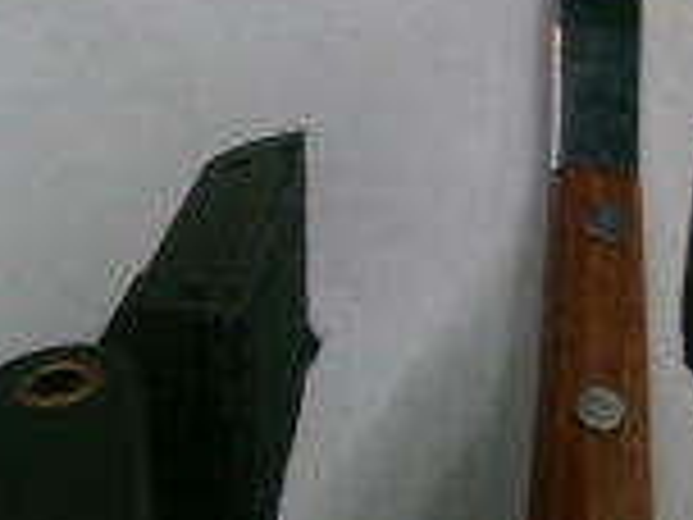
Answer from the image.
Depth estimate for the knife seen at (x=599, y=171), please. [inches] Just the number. 5.7
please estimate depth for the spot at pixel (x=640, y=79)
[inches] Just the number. 6.1
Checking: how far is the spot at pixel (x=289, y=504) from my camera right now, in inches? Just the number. 5.1
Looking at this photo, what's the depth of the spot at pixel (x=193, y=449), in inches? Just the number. 3.0
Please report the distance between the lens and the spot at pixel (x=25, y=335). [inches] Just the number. 5.5
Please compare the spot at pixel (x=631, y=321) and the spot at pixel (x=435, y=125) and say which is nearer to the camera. spot at pixel (x=631, y=321)
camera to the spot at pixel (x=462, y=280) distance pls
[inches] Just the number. 5.7
